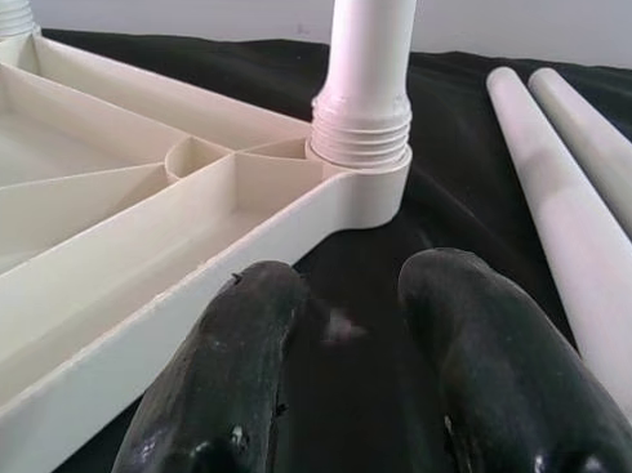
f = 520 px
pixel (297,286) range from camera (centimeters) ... 8.9
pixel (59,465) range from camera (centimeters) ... 14.4
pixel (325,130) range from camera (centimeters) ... 22.9
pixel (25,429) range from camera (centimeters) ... 12.7
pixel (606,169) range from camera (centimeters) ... 25.2
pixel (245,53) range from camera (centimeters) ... 46.2
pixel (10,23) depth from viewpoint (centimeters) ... 35.5
